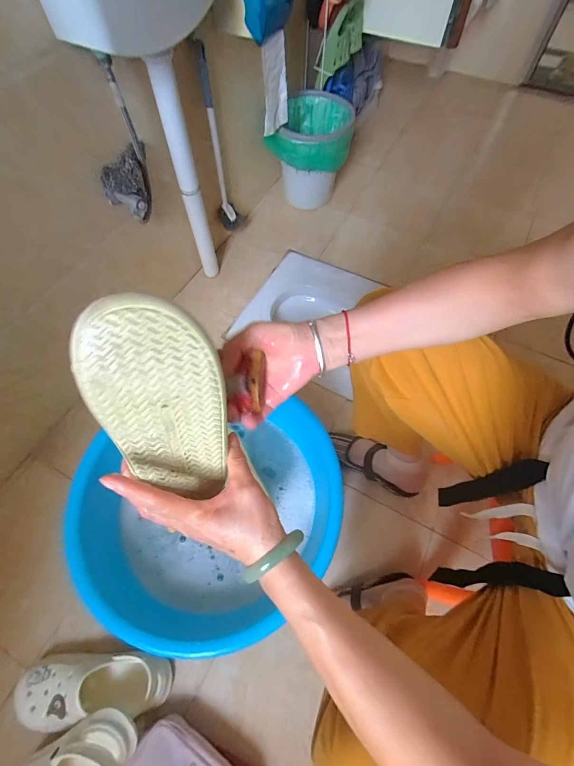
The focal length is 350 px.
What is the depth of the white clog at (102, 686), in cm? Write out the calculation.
Edge pixels: (13, 702), (174, 673)
Physical span ≈ 28.6 cm
Span in pixels = sqrt((174 - 13)^2 + (702 - 673)^2) = 164 px
Depth = focal length * physical span / span in pixels = 350 * 28.6 / 164 = 61.0 cm
